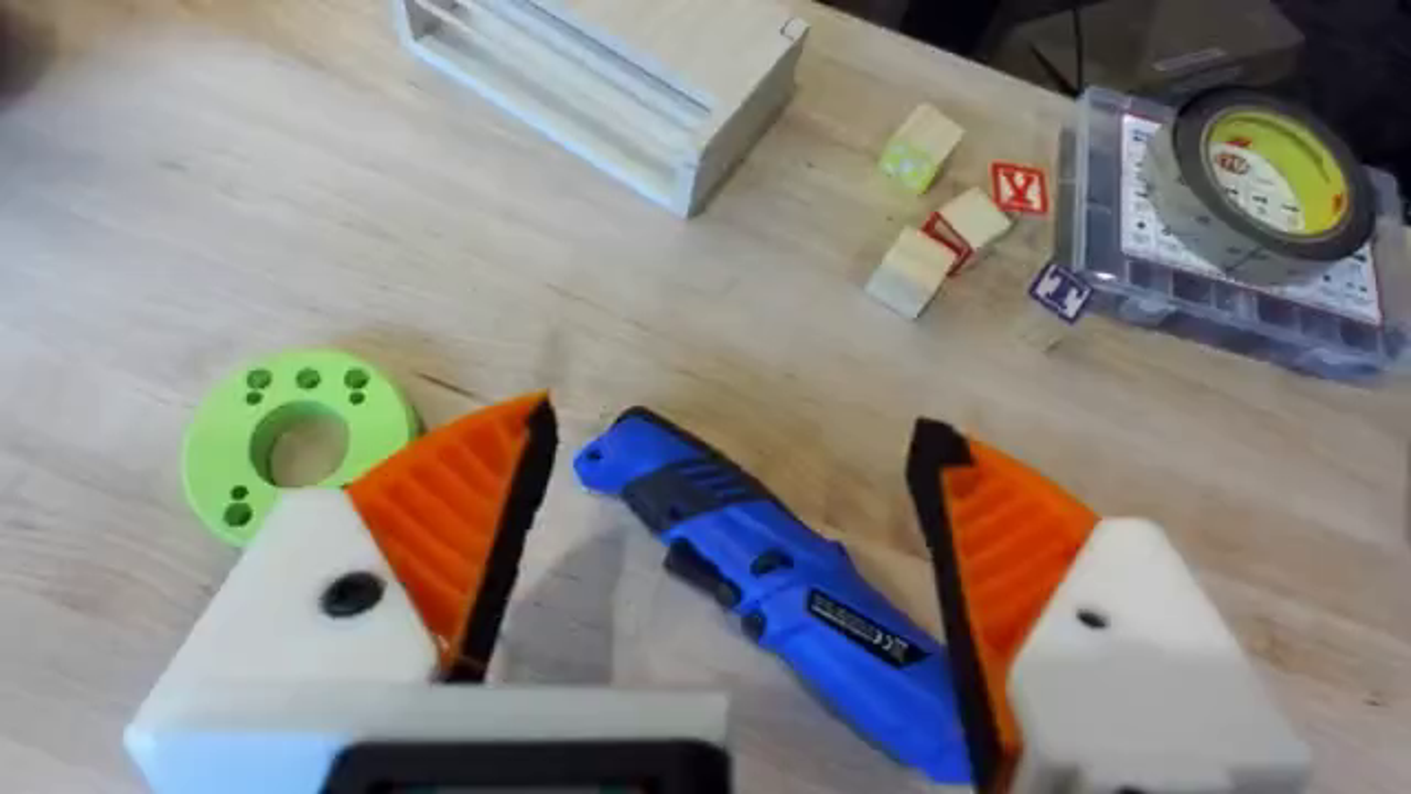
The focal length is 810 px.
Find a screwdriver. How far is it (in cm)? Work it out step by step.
Location: (770, 585)
Endpoints: (753, 641), (839, 543)
Apparent span = √((839 - 753)² + (641 - 543)²) = 130 px
Physical span ≈ 5.2 cm
Distance = focal length × physical span / apparent span = 810 × 5.2 / 130 = 32.4 cm
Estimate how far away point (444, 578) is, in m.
0.155
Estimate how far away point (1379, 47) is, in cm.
196.8
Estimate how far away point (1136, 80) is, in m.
1.628
